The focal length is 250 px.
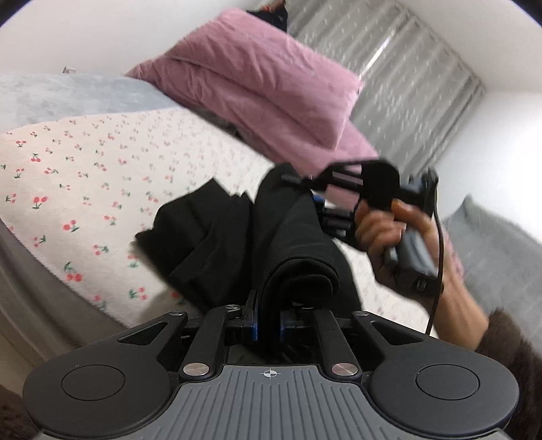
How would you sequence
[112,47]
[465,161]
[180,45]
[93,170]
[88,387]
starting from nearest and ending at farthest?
[88,387] < [93,170] < [180,45] < [112,47] < [465,161]

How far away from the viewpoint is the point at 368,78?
218.6 cm

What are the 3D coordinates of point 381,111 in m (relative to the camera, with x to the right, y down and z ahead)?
(1.141, -1.144, 2.293)

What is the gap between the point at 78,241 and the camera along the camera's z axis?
15.6 centimetres

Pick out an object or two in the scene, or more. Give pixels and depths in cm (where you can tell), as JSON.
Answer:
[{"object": "cherry-print bedsheet", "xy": [84, 176], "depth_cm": 21.5}, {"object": "grey cushion", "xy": [491, 254]}, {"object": "black pants", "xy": [216, 234]}, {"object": "grey curtain", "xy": [407, 84], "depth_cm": 214.2}, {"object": "grey blanket", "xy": [67, 94]}]

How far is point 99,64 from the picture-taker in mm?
944

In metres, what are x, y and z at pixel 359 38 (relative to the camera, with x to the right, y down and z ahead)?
(0.908, -1.919, 2.025)

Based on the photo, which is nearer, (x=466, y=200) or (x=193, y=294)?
(x=193, y=294)

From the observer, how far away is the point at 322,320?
84mm

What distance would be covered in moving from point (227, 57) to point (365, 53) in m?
2.182

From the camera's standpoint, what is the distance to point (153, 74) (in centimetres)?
67.9

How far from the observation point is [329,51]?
2124 mm

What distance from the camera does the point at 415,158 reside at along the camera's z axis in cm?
242.9

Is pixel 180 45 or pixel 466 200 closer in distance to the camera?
pixel 180 45

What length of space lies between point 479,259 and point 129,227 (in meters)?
1.862

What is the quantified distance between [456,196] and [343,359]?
2.577 meters

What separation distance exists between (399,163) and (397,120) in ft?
1.556

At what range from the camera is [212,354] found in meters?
0.063
